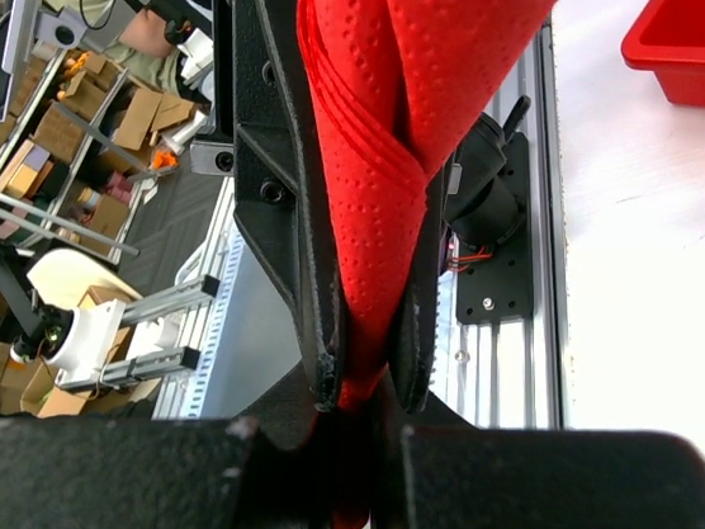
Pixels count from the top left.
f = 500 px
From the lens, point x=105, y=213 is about 3793 millimeters away.
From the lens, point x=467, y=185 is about 376 millimeters away.
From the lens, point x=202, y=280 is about 760 millimeters away.
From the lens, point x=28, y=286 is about 928 millimeters away.
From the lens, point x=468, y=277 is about 461 millimeters away.
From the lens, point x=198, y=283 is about 766 millimeters away.
